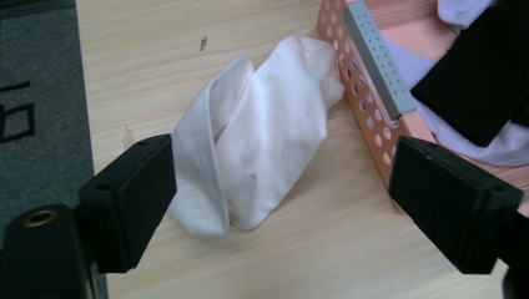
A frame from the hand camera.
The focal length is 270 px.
how big is the crumpled white sock at pixel (261, 143) lengthwise
Report lengths in millimetres. -> 177 millimeters.
How far apart, point to point, are the crumpled white sock at pixel (261, 143) and the black sock at pixel (480, 87), in millimetres? -> 196 millimeters.
Does the crumpled white sock at pixel (261, 143) measure less than 40 millimeters from side to side? -> Nope.
